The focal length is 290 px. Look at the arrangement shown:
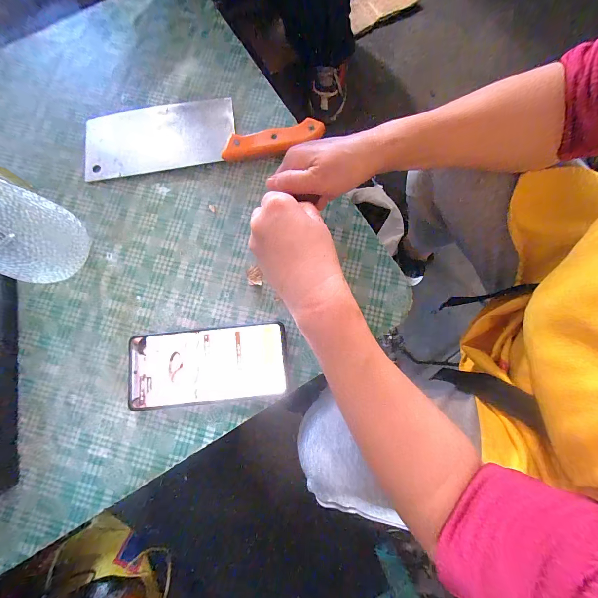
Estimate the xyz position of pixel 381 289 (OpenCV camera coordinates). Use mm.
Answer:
(93, -11, 328)

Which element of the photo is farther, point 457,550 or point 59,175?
point 59,175

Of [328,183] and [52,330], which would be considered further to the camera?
[52,330]

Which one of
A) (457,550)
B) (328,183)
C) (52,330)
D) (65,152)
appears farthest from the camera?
(65,152)

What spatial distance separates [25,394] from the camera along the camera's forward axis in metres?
0.31

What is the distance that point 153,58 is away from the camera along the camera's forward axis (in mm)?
396

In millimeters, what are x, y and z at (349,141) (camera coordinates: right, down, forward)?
(45, -143, 264)

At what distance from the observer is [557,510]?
16.7cm

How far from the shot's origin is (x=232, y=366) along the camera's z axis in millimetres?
308

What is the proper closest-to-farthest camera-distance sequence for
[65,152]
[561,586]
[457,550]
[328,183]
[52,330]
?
[561,586], [457,550], [328,183], [52,330], [65,152]

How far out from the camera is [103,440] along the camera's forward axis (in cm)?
30.1

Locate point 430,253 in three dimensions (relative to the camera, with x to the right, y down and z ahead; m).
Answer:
(0.312, -0.108, 0.688)

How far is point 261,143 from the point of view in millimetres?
350

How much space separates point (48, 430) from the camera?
0.30m

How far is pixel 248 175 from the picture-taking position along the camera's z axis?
0.36 m

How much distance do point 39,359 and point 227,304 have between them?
0.21m

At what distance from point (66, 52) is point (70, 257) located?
0.957 feet

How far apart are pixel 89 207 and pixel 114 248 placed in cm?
6.1

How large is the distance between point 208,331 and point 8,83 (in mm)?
412

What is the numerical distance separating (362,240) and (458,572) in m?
0.29

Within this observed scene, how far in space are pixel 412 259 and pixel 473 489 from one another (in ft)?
1.88

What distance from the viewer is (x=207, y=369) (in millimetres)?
306

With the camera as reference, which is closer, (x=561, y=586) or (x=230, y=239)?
(x=561, y=586)
